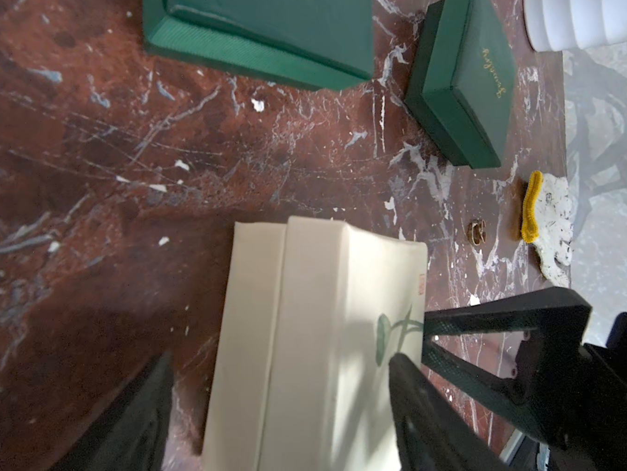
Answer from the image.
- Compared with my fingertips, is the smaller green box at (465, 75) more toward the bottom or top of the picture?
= top
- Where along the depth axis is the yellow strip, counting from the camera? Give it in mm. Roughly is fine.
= 354
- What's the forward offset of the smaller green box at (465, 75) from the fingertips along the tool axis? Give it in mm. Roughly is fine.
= 128
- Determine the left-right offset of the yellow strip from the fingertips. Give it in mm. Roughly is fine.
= 282 to the right
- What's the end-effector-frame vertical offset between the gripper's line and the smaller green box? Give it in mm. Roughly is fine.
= 63 up
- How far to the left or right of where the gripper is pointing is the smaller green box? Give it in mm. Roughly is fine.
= 106 to the right
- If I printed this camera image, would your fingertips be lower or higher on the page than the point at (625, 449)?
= higher
